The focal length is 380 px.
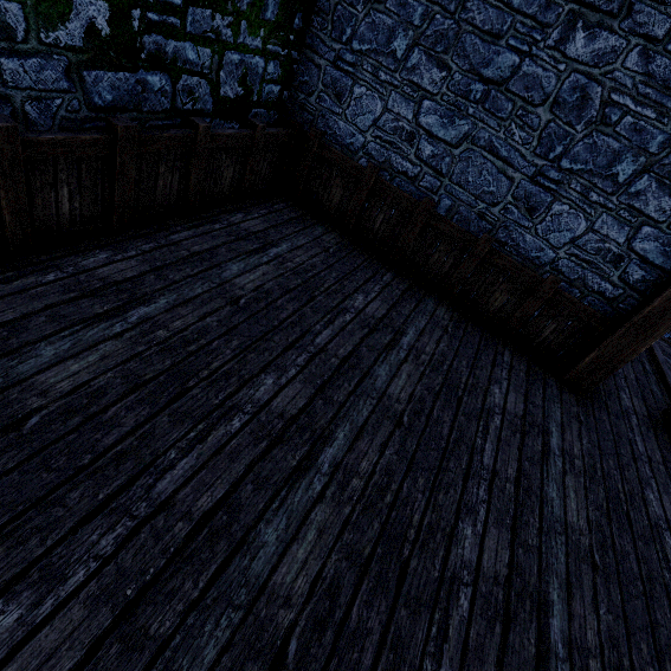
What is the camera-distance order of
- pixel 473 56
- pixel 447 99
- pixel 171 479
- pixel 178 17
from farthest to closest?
pixel 447 99 > pixel 473 56 > pixel 178 17 > pixel 171 479

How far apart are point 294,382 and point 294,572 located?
1.48 meters

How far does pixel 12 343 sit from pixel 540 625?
13.7 ft

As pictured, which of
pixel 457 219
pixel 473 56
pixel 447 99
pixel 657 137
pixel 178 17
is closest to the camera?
pixel 178 17

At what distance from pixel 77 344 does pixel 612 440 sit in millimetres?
5884

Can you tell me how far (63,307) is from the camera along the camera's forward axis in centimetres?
298

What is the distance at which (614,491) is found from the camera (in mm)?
4073

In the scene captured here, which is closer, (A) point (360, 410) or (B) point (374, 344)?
(A) point (360, 410)

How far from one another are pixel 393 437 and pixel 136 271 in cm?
285

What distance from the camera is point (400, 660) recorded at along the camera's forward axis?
7.19 ft

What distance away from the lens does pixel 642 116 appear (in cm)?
395

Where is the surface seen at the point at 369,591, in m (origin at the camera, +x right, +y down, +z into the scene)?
(0.21, 1.60, 2.39)

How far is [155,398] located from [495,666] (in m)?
2.83

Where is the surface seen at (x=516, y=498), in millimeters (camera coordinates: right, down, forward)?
(1649, 1488, 3464)

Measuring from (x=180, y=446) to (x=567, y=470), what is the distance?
12.6ft

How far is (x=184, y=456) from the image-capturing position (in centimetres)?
253

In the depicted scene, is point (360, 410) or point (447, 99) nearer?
point (360, 410)

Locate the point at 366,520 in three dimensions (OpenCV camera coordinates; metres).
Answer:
(0.22, 1.32, 2.72)

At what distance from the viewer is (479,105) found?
4.53 metres

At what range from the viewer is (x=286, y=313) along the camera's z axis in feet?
13.2

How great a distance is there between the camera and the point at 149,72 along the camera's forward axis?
11.6ft

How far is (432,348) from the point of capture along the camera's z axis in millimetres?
4660

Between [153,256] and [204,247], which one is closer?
[153,256]
